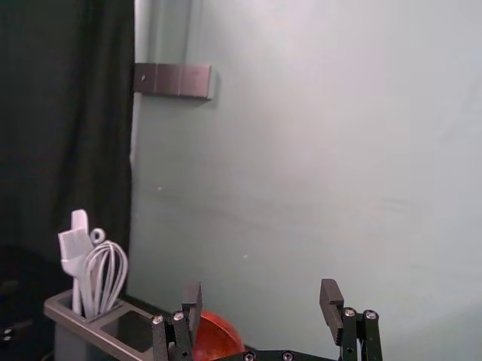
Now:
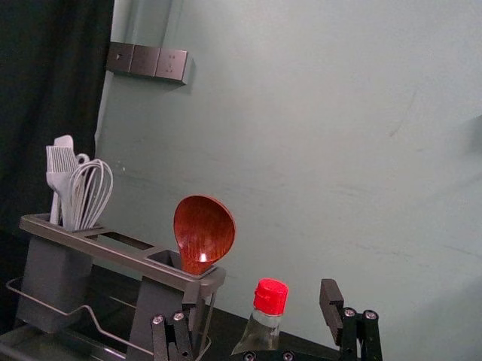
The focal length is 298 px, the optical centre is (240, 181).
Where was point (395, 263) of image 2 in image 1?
[453, 286]
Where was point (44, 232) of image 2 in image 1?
[65, 322]
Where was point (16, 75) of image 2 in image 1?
[52, 113]
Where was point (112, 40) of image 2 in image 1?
[136, 61]
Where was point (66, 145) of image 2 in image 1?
[80, 226]
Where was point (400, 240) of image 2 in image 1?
[459, 260]
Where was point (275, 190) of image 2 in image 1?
[312, 207]
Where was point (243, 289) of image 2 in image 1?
[285, 307]
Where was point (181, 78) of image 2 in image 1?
[206, 94]
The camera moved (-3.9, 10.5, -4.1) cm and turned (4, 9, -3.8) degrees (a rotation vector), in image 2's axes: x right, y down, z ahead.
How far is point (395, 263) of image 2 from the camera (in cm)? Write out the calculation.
Match in image 1: (453, 286)
Lens distortion: small
With the camera's turn undone = (453, 286) rotated by (-4, -9, 3.8) degrees = (386, 311)
Shift in y = 311 − 263 = 48 px
Pixels from centre = 311 − 181 = 130 px
Depth = (focal length × move down − pixels from centre × move ahead) ÷ shift = (298 × 10.5 − 130 × (-4.1)) ÷ 48 = (3129 − (-533)) ÷ 48 = 3662 ÷ 48 = 76.3 cm
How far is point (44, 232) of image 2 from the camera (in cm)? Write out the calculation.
Match in image 1: (65, 322)
Lens distortion: small
With the camera's turn undone = (65, 322) rotated by (-4, -9, 3.8) degrees = (-26, 352)
Shift in y = 352 − 232 = 120 px
Pixels from centre = 352 − 181 = 171 px
Depth = (focal length × move down − pixels from centre × move ahead) ÷ shift = (298 × 10.5 − 171 × (-4.1)) ÷ 120 = (3129 − (-701.1)) ÷ 120 = 3830.1 ÷ 120 = 31.9 cm
